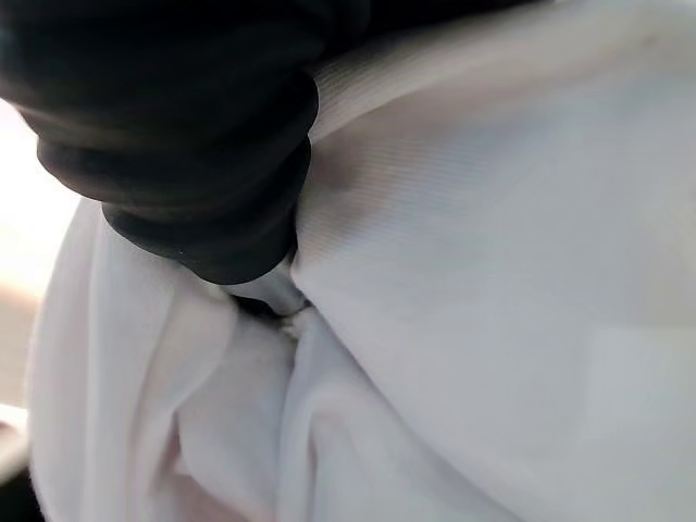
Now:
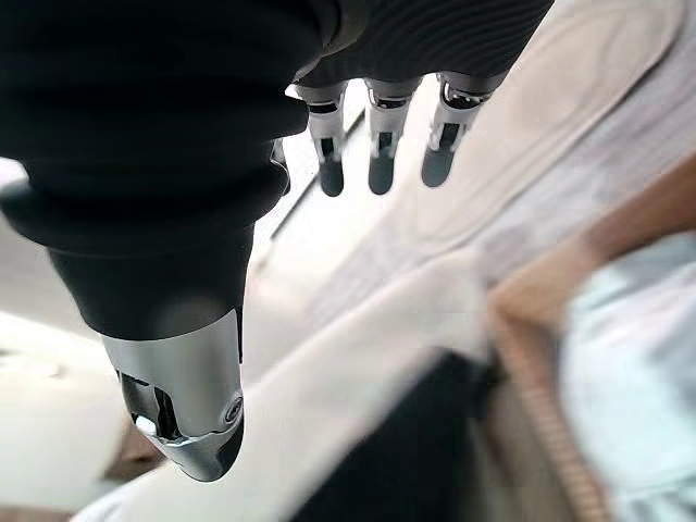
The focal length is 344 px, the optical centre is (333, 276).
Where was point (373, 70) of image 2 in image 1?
moved
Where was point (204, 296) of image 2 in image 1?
on the gripper
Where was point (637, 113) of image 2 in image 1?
hidden
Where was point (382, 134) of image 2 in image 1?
moved
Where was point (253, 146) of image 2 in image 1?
on the gripper
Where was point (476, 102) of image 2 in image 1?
moved
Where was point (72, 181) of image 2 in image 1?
on the gripper
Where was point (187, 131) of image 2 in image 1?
on the gripper
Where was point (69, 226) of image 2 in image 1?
on the gripper
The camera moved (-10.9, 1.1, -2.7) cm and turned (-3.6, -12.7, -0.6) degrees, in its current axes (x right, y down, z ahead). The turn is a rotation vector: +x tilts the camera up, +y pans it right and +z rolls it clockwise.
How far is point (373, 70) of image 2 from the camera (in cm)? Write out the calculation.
In image 1: it moved, so can't triangulate
Estimated depth ≈ 9.6 cm
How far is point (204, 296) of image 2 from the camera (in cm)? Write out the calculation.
In image 1: it moves with the camera, so can't triangulate
Estimated depth ≈ 7.1 cm
